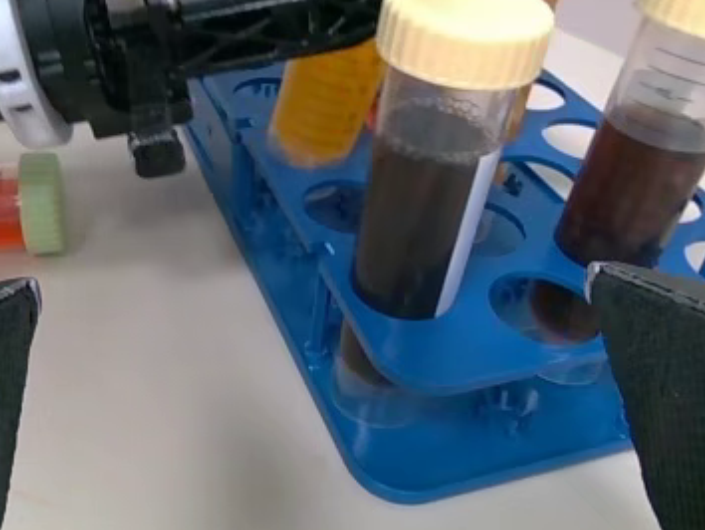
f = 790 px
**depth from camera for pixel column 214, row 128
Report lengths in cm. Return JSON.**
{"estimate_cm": 28.5}

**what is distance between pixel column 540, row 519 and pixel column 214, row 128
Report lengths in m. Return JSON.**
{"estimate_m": 0.170}

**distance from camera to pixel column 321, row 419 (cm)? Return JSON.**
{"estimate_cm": 21.3}

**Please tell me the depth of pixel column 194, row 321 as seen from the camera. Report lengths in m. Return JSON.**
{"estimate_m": 0.235}

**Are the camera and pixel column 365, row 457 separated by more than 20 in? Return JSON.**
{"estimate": false}

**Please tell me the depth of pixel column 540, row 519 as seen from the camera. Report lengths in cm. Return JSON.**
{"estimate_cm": 19.7}

